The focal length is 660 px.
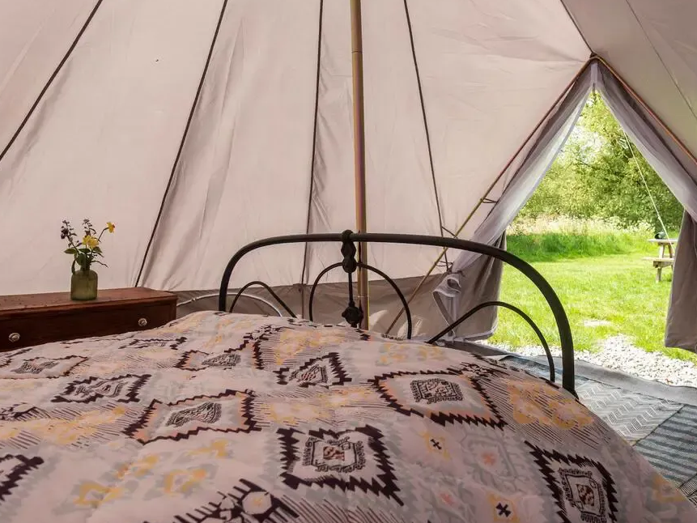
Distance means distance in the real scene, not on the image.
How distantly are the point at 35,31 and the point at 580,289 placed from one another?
248 inches

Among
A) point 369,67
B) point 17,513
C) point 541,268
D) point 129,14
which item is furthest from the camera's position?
point 541,268

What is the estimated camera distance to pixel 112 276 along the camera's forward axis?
3329 millimetres

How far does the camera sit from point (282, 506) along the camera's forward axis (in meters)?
0.84

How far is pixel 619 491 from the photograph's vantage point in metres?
1.07

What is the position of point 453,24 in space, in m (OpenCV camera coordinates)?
(0.51, -1.14, 3.08)

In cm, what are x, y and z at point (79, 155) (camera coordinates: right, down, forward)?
(-113, -46, 291)

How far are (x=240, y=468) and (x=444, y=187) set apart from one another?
2980 mm

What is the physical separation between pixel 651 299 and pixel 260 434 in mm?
6790

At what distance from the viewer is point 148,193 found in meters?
3.16

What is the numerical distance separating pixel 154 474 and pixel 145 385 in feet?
1.46

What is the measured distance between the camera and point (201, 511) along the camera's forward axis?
81cm

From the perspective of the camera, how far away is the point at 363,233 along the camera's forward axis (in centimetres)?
227

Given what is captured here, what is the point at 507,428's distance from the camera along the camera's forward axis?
109cm

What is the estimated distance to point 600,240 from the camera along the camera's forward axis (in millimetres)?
8133

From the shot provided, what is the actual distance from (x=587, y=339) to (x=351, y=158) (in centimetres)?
345

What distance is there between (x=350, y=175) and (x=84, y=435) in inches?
100

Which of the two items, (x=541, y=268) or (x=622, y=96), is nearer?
(x=622, y=96)

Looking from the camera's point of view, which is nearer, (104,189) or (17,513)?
(17,513)

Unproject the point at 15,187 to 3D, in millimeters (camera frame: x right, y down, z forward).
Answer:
(-1351, -310, 2852)

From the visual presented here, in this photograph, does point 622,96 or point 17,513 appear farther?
point 622,96

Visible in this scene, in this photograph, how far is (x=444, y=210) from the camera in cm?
380

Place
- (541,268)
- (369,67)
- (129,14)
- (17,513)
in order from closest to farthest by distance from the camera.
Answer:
(17,513)
(129,14)
(369,67)
(541,268)
